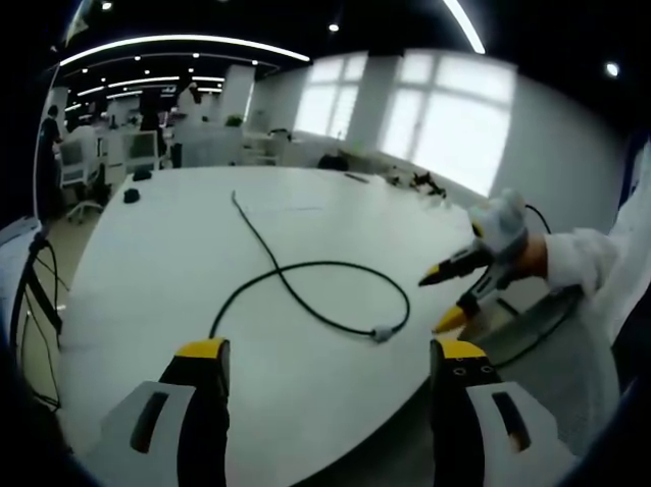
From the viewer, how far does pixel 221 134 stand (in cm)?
114.4

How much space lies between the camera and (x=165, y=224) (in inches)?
16.79

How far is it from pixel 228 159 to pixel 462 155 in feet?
7.61

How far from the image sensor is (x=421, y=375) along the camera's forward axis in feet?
0.83

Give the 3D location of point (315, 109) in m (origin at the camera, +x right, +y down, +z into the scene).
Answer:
(-0.188, -2.496, 3.470)

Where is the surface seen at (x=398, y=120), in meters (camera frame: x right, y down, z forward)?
(0.957, -1.630, 2.414)

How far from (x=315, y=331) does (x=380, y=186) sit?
1.26 meters

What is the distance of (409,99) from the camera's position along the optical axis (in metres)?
2.20

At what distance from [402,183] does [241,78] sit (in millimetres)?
4891

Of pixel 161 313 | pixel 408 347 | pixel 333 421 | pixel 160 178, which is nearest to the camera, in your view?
pixel 333 421

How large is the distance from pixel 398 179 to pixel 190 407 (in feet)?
5.67

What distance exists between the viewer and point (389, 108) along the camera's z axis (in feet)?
8.05

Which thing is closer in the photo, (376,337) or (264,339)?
(264,339)

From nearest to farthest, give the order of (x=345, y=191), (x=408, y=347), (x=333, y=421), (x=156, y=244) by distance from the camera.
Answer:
(x=333, y=421) → (x=408, y=347) → (x=156, y=244) → (x=345, y=191)

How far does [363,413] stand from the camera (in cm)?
19.5

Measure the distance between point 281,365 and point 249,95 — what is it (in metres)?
5.81

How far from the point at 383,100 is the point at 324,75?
151.0 cm

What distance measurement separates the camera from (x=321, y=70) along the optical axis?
3135 millimetres

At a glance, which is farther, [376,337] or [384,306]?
[384,306]

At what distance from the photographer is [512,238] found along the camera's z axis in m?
0.19

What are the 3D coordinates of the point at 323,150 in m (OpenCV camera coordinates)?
(-0.016, -0.869, 1.884)

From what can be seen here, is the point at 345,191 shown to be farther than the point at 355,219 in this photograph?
Yes

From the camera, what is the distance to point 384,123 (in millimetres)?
2581
